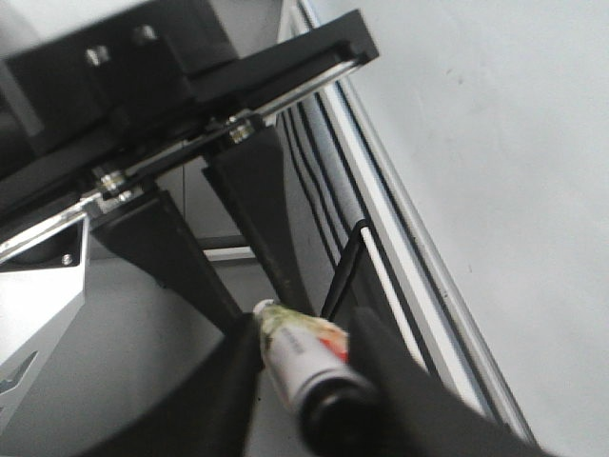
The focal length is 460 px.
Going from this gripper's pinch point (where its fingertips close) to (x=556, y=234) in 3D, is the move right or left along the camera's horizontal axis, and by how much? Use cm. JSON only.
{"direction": "right", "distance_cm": 14.4}

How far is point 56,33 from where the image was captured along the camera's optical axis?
121 mm

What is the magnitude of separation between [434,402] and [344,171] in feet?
1.705

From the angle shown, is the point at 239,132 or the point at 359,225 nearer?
the point at 239,132

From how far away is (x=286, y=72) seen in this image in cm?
14.9

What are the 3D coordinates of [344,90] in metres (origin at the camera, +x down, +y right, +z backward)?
(-0.152, 0.043, -0.554)

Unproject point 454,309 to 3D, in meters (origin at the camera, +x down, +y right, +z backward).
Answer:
(0.072, 0.116, -0.371)

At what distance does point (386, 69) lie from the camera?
0.464 metres

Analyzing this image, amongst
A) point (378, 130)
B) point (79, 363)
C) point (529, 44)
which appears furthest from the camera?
point (79, 363)

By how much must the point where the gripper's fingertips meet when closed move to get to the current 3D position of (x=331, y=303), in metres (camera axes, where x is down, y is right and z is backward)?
(0.091, 0.033, -0.561)

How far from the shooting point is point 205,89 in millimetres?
131

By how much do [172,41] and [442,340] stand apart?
0.349 m

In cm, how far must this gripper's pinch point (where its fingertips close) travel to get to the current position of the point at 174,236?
5.3

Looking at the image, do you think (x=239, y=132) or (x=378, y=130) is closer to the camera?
(x=239, y=132)

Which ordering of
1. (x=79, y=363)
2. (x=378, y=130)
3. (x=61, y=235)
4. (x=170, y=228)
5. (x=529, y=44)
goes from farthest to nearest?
(x=79, y=363)
(x=378, y=130)
(x=61, y=235)
(x=529, y=44)
(x=170, y=228)

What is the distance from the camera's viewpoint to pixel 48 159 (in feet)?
0.403

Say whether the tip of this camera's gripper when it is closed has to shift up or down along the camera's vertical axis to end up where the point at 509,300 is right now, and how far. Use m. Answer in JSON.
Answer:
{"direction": "down", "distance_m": 0.023}

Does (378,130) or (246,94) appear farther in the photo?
(378,130)

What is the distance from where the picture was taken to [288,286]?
156mm

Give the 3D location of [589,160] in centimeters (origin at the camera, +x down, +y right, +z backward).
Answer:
(-3.1, 14.9, -25.0)

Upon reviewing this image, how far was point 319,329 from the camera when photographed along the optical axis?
0.428 feet

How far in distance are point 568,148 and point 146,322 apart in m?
1.103

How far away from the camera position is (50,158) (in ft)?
0.403

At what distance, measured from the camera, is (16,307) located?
405mm

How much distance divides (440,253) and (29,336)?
14.04 inches

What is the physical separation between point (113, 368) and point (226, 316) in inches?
42.08

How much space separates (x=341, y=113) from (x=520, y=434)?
399 millimetres
